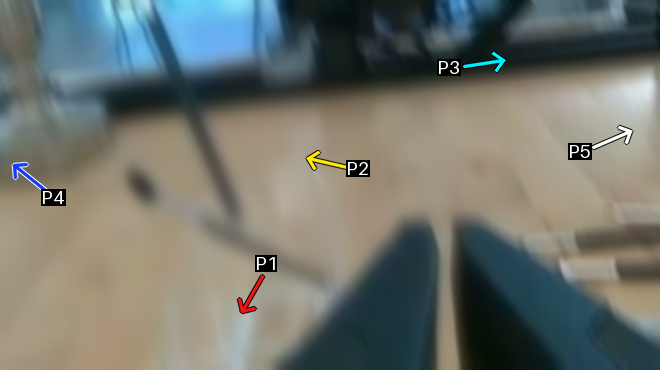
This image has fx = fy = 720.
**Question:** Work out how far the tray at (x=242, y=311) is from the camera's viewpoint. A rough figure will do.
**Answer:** 43 centimeters

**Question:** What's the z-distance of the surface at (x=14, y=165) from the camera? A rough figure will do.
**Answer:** 65 centimeters

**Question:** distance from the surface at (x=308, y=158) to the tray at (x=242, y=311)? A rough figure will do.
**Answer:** 22 centimeters

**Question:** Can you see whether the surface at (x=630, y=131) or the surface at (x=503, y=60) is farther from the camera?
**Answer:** The surface at (x=503, y=60)

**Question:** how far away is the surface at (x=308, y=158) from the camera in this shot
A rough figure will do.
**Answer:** 63 centimeters

